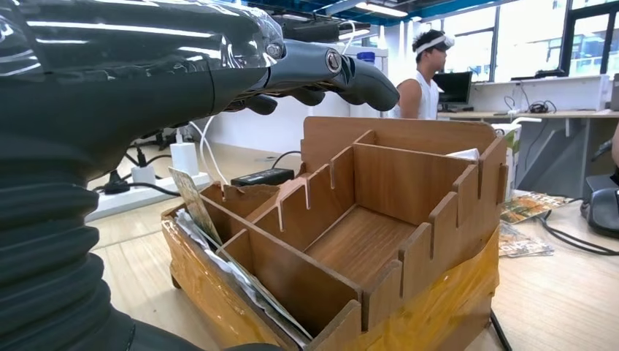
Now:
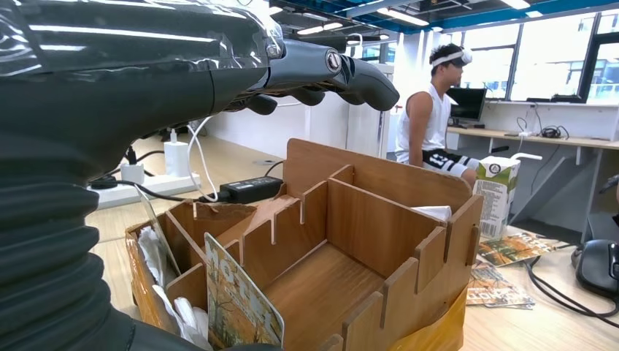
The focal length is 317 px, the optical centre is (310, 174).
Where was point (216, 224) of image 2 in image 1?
[244, 204]
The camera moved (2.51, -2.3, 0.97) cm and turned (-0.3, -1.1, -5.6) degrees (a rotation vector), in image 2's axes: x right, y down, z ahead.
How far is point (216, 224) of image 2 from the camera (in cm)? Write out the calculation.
Match in image 1: (244, 204)
Lens distortion: small
Corrected for the turn = (244, 204) rotated by (0.3, 1.1, 5.6) degrees = (248, 196)
Parallax in x = 248 - 216 = 32 px
Pixels from centre = 248 - 310 = -62 px
Depth = (focal length * move right - pixels from centre * move ahead) / parallax = (317 * 2.51 - (-62) * 0.97) / 32 = (795.67 - (-60.14)) / 32 = 855.81 / 32 = 26.7 cm
